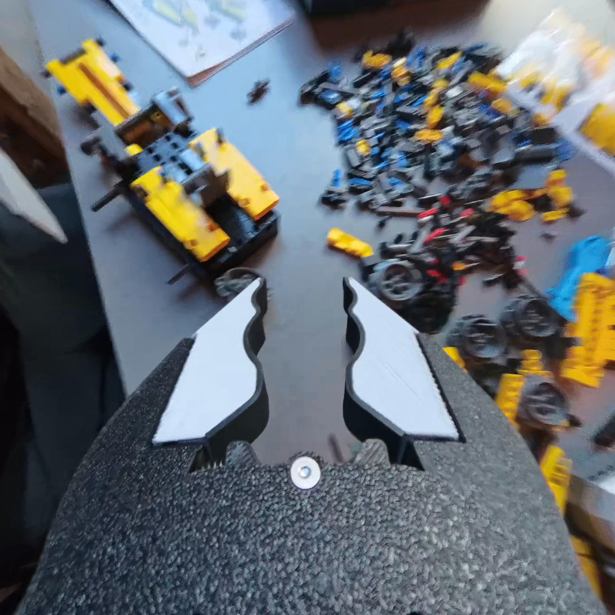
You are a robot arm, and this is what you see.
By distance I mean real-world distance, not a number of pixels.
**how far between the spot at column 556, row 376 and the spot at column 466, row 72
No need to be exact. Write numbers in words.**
twenty-nine centimetres

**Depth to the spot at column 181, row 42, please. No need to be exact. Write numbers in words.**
twenty-four centimetres

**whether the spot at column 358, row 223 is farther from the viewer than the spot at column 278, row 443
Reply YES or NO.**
YES

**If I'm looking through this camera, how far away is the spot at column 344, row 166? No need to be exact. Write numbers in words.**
twenty-three centimetres

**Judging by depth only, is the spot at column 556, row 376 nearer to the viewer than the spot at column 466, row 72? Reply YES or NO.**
YES

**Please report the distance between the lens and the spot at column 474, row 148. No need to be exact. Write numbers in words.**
twenty-two centimetres

